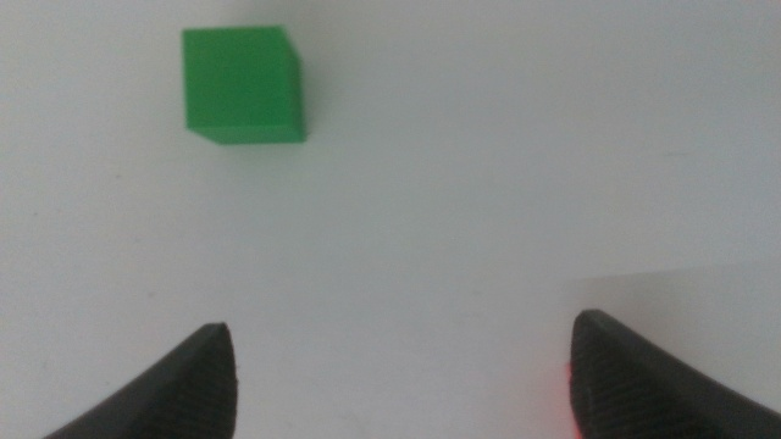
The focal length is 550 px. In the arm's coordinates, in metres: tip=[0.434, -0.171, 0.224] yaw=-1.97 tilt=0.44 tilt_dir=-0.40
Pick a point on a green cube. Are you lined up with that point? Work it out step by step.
Green cube: at (242, 68)
Where the gripper would land: (404, 291)
Gap right in the image ≈ -0.072 m
Gap up in the image ≈ 0.112 m
Image right, in the arm's axes = (cos(yaw), sin(yaw)) = (cos(-1.97), sin(-1.97)) = (-0.389, -0.921)
Image up, in the arm's axes = (-sin(yaw), cos(yaw)) = (0.921, -0.389)
Move = gap right × image right + gap up × image up = -0.072 × (-0.389, -0.921) + 0.112 × (0.921, -0.389) = (0.131, 0.023) m
New position = tip + move = (0.434, -0.171) + (0.131, 0.023) = (0.565, -0.148) m
Length of the move = √(0.131² + 0.023²) = 0.133 m
Lined up (within 0.02 m)? 0.133 ≥ 0.02, so no
